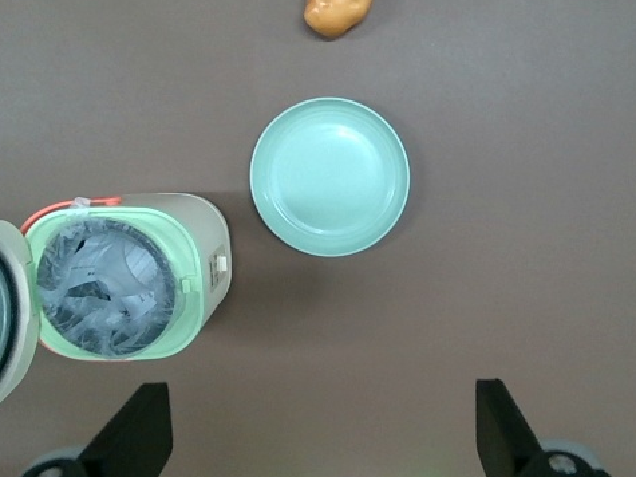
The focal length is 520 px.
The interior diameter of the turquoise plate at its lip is 0.183 metres.
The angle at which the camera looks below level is 76 deg.
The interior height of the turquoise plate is 0.016 metres.
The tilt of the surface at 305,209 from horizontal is 1 deg.
